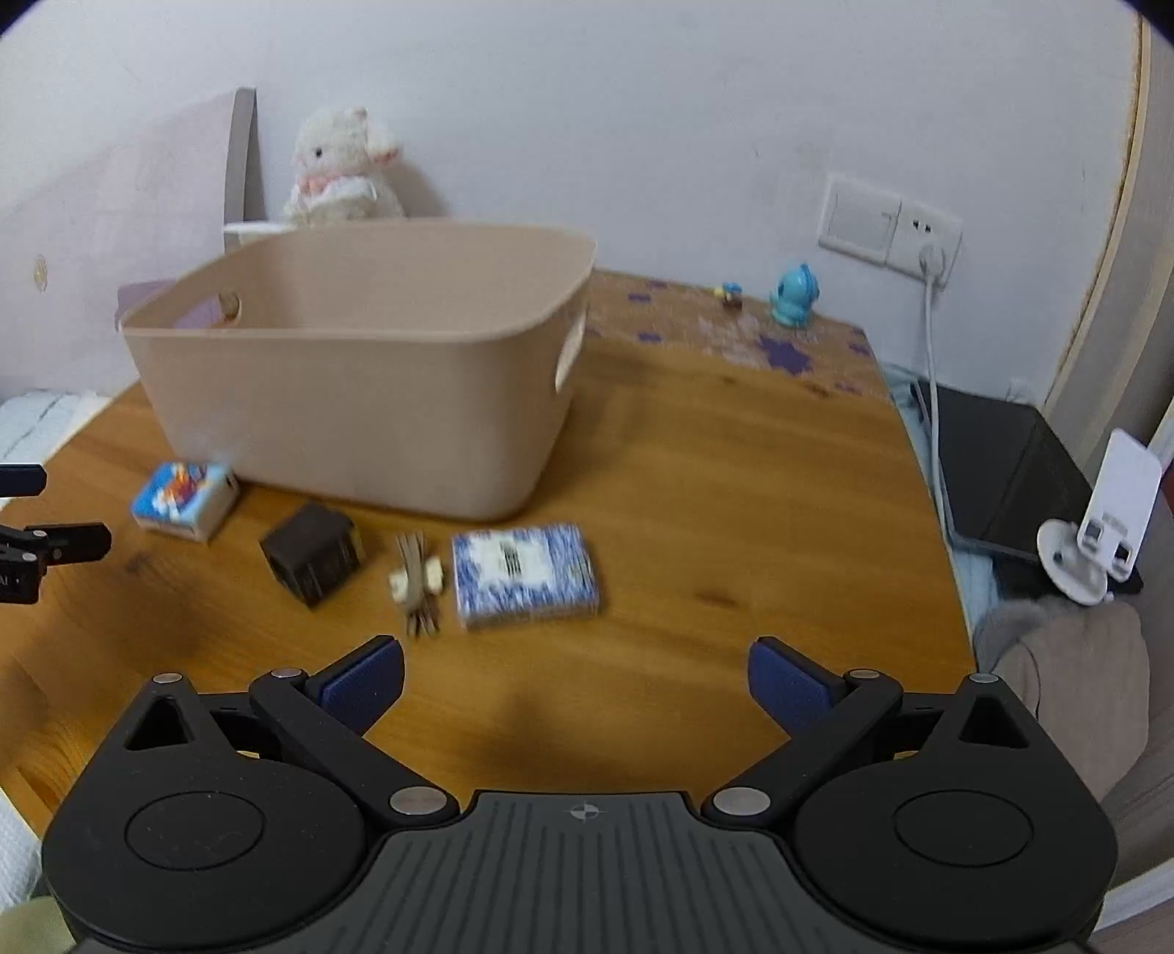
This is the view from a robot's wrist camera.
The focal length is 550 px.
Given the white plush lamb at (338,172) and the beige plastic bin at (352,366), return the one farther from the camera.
the white plush lamb
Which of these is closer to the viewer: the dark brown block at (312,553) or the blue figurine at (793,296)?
the dark brown block
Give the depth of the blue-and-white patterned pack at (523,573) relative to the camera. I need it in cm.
25.0 cm
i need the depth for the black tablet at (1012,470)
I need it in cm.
45.2 cm
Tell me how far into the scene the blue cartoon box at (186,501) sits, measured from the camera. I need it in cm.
26.8 cm
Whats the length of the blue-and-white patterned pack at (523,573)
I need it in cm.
6.5 cm
